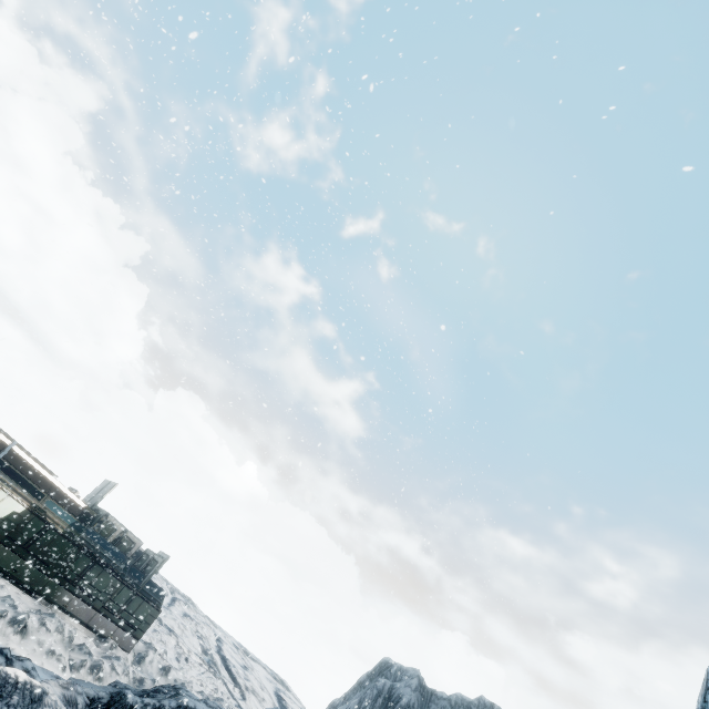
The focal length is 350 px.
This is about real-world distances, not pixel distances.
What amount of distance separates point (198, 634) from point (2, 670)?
41241 millimetres

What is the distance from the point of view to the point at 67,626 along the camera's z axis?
18.8m

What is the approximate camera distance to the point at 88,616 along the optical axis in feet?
70.7

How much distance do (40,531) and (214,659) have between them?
28.9 metres

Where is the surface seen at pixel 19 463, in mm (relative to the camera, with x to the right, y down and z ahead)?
(-20871, 6796, 22078)

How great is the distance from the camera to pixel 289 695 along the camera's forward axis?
5422 centimetres

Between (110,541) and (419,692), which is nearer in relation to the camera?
(110,541)

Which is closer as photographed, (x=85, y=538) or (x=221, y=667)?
(x=85, y=538)

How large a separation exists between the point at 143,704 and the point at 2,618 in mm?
8084

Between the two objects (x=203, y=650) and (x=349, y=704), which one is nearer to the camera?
(x=349, y=704)

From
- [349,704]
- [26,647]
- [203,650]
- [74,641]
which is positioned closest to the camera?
[26,647]

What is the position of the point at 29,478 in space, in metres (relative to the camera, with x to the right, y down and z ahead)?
(-20.25, 7.69, 22.08)

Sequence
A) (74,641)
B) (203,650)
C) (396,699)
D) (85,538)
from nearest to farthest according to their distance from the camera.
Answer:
1. (74,641)
2. (85,538)
3. (396,699)
4. (203,650)

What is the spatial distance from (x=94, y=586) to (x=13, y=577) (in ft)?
13.7

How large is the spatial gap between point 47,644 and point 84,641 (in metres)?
4.41

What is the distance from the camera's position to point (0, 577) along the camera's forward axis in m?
19.0

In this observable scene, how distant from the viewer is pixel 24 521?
20.2 meters

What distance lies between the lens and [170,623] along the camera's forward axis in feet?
119

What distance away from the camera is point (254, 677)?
147 feet

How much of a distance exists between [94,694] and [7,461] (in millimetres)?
14926

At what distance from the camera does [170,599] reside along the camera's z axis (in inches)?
1721

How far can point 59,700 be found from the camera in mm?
10547

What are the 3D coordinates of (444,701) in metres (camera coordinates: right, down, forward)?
(7.51, 28.87, 29.47)
